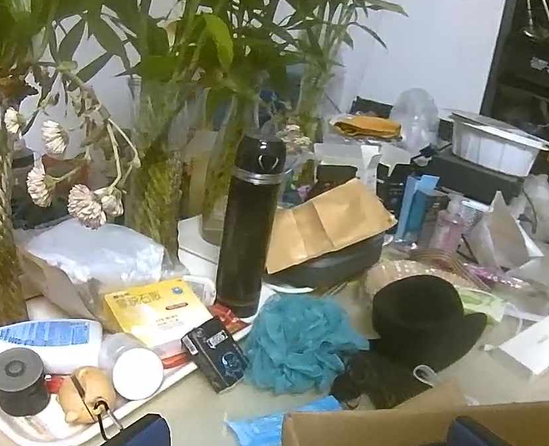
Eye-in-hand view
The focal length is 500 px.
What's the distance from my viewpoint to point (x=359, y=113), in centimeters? 165 centimeters
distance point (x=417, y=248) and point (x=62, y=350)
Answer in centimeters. 67 centimeters
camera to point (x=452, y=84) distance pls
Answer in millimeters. 1542 millimeters
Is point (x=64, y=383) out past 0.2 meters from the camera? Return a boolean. true
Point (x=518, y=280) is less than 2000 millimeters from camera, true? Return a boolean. true
